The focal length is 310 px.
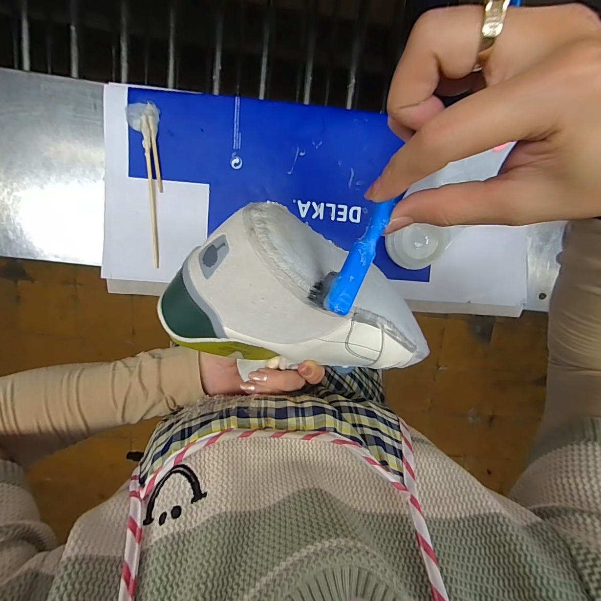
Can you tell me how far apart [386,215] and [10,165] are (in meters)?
0.512

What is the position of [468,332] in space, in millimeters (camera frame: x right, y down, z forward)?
(702, 132, 1314)

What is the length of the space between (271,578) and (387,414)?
0.147 metres

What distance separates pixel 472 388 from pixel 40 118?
5.139ft

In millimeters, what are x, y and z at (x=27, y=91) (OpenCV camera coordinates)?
(-347, -265, 398)

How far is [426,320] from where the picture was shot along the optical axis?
1.265 m

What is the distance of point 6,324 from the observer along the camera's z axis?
3.975 feet

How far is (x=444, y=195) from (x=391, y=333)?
134 mm

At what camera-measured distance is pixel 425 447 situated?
0.235m

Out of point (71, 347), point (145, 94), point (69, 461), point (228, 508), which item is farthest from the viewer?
point (71, 347)

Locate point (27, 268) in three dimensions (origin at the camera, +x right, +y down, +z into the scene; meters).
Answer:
(-1.006, -0.116, 1.158)

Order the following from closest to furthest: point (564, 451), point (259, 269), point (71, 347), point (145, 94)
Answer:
point (259, 269), point (564, 451), point (145, 94), point (71, 347)

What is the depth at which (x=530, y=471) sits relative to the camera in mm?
235

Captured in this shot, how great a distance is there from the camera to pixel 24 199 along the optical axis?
1.383ft

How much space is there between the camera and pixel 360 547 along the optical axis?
155mm

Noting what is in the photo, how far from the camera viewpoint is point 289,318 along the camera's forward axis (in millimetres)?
177

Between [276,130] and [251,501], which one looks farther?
[276,130]

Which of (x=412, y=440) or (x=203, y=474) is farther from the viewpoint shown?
(x=412, y=440)

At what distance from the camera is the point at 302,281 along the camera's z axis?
0.532 ft

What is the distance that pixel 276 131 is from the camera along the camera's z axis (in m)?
0.418

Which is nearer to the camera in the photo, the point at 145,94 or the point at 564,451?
the point at 564,451

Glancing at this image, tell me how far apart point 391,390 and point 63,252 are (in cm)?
120.4

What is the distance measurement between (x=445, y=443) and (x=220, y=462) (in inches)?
57.73
